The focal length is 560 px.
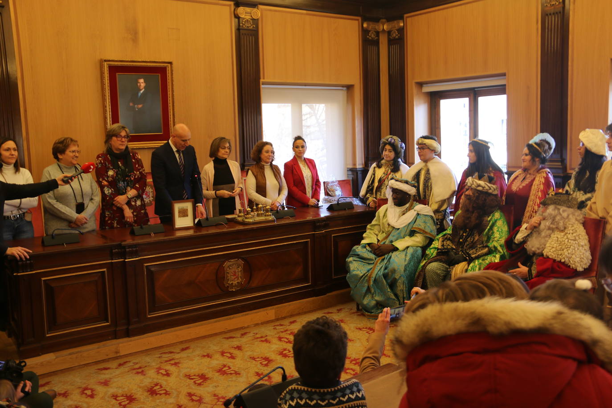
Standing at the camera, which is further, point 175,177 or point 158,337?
point 175,177

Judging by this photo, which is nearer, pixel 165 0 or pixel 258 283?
pixel 258 283

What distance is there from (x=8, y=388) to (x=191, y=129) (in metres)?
4.75

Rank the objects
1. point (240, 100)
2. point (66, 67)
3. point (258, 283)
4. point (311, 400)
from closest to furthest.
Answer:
point (311, 400)
point (258, 283)
point (66, 67)
point (240, 100)

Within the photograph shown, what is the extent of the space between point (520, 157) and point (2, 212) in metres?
5.74

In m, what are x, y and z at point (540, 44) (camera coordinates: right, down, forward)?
(2.78, -1.88, 6.62)

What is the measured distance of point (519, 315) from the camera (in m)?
1.23

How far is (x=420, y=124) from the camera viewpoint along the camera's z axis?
8141 mm

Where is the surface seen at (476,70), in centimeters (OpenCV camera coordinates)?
(224, -175, 735)

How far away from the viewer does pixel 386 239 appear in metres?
5.23

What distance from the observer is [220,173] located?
218 inches

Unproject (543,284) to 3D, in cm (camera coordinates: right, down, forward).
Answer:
(65, 22, 153)

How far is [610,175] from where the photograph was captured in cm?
428

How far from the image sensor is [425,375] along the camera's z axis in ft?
4.30

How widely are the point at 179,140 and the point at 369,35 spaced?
405 centimetres

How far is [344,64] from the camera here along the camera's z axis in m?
7.97

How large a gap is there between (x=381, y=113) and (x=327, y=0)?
1.79 m

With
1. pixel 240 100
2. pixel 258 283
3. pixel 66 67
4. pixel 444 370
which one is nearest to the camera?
pixel 444 370

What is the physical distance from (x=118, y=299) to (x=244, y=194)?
275 centimetres

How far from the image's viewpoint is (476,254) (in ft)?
15.0

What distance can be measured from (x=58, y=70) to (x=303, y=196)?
9.81 ft

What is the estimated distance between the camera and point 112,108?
6375 millimetres
